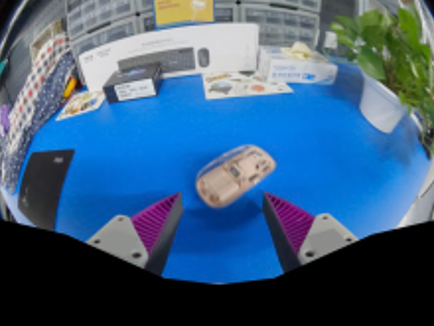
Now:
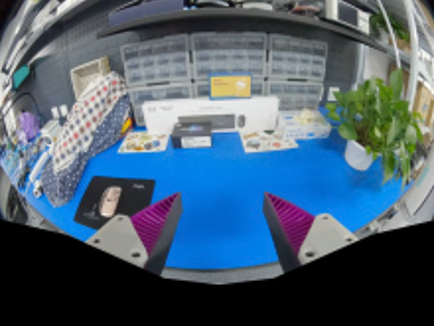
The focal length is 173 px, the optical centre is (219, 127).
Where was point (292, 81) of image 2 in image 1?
[277, 8]
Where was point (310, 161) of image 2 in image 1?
[314, 112]
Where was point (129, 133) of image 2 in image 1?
[73, 96]
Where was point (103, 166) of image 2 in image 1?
[41, 140]
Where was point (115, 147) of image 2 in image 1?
[56, 114]
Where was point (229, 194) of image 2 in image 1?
[167, 170]
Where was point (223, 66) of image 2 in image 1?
out of view
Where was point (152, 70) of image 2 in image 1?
[93, 13]
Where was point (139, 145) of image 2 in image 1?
[76, 107]
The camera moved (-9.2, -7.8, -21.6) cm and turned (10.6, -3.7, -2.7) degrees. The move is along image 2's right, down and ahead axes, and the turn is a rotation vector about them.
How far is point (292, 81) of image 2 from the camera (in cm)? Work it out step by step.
Same point in image 1: (277, 8)
Lens distortion: too large to triangulate
Depth by eye ≈ 67.0 cm
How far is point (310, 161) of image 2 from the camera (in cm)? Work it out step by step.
Same point in image 1: (314, 112)
Lens distortion: too large to triangulate
Depth by eye ≈ 53.2 cm
